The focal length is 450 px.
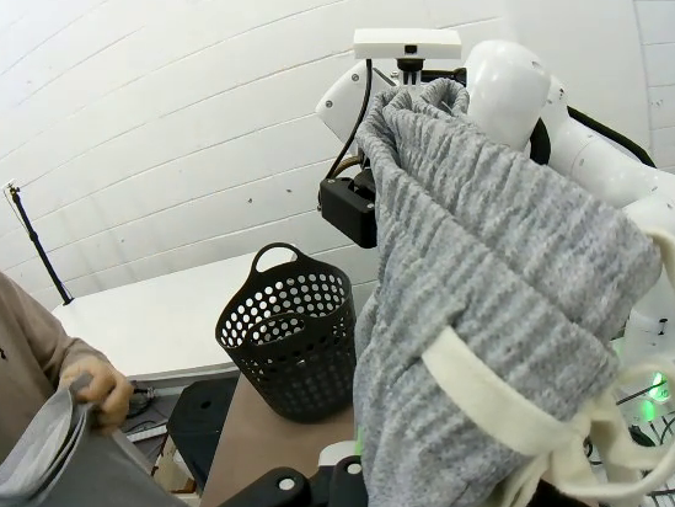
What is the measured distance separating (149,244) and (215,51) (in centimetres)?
93.9

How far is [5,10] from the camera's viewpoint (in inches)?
58.05

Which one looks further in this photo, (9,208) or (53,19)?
(9,208)

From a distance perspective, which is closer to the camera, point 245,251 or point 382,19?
point 382,19

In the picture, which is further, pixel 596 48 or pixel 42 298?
pixel 42 298

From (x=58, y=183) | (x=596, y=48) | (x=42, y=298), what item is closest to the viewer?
(x=596, y=48)

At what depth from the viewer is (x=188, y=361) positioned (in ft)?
3.334

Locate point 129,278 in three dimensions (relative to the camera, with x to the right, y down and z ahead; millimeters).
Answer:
(-1050, 120, 2082)

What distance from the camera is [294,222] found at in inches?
74.48

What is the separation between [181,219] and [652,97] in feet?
7.097

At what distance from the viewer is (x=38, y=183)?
187.8 centimetres

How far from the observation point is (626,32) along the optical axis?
1395 mm

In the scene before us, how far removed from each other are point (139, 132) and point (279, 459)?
159.7 centimetres

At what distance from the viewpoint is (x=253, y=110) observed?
1.723 m

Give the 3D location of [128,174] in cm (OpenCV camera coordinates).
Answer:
(-94.5, -36.6, 184.7)

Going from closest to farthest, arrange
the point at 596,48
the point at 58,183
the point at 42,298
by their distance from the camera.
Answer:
1. the point at 596,48
2. the point at 58,183
3. the point at 42,298

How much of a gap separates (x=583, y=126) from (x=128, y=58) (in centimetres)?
172.3

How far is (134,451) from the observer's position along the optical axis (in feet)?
5.844

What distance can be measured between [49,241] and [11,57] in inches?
39.03

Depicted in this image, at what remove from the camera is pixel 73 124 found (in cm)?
175.1

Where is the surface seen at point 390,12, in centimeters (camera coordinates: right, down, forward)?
(20.1, -93.0, 154.2)

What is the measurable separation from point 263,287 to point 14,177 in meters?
1.906

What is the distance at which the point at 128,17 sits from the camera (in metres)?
1.554
